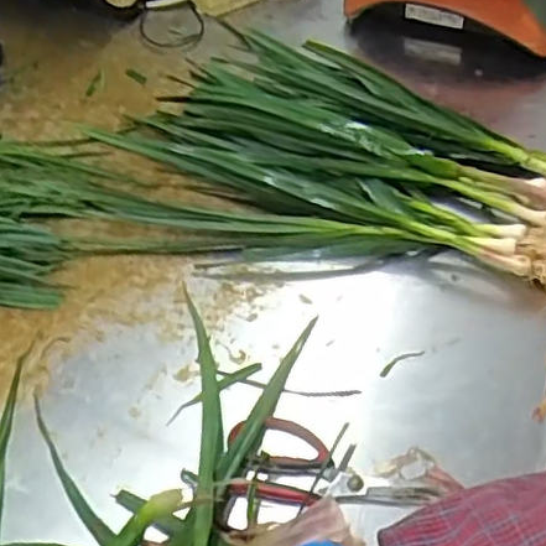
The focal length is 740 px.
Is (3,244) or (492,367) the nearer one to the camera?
(492,367)

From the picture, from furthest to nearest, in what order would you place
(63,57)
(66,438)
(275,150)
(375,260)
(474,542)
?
1. (63,57)
2. (275,150)
3. (375,260)
4. (66,438)
5. (474,542)

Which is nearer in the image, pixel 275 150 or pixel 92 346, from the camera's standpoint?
pixel 92 346

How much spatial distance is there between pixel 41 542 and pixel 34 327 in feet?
0.74

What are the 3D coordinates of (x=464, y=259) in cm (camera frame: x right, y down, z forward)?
(20.3, -1.5, 76.3)

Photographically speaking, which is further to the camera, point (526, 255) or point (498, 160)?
point (498, 160)

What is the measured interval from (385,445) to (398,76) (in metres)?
0.54

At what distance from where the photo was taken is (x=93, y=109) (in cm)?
97.4

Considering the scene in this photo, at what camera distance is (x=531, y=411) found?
2.077ft

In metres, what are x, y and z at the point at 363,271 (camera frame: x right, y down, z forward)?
(0.098, -0.001, 0.787)

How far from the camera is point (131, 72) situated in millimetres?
1006

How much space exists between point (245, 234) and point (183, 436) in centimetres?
23.2

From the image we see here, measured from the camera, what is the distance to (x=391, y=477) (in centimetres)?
61.1

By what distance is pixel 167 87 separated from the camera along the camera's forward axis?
0.98 metres

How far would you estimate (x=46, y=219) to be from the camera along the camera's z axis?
2.779 ft

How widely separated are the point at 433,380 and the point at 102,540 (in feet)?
1.02

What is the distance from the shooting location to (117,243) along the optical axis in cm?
82.0

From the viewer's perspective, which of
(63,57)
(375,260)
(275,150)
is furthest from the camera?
(63,57)

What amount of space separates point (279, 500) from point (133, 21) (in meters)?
0.73

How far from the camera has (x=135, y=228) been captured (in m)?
0.82

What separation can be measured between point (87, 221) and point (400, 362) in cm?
37.9

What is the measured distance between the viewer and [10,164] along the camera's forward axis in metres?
0.90

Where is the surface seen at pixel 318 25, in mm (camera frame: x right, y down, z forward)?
(65, -337, 1025)
